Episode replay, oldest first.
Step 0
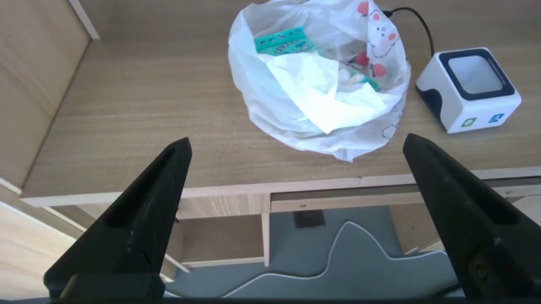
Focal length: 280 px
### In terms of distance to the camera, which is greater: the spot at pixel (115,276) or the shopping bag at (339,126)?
shopping bag at (339,126)

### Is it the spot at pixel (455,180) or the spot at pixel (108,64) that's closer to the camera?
spot at pixel (455,180)

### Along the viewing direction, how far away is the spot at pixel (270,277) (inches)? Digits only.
37.7

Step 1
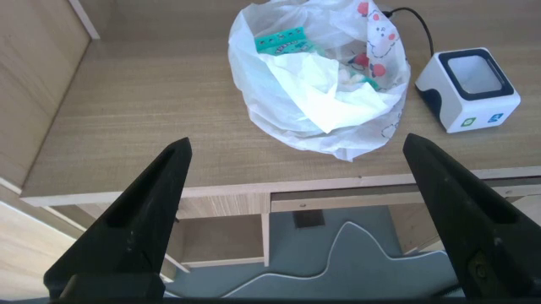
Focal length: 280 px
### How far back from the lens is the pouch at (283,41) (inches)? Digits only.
18.3

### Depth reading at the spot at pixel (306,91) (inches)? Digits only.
12.9

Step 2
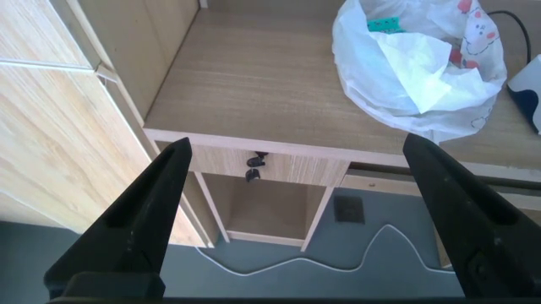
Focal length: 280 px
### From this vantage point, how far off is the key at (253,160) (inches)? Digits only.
17.1

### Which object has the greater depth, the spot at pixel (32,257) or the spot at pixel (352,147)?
spot at pixel (32,257)

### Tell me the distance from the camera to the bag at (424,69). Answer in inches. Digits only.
13.8

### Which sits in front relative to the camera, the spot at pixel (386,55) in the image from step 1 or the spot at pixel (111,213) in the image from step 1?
spot at pixel (111,213) in the image from step 1

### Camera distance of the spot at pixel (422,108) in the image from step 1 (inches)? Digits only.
17.6

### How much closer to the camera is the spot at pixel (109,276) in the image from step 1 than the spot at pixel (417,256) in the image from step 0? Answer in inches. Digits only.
37.9

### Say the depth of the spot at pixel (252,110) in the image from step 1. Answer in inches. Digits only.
15.2

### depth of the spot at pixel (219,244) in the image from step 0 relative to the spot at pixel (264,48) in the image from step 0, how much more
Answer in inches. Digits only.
16.7

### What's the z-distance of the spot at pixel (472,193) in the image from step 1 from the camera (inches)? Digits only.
3.6

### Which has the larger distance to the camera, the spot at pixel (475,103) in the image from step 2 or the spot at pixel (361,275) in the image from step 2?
spot at pixel (361,275) in the image from step 2

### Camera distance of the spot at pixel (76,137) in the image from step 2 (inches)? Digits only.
16.7

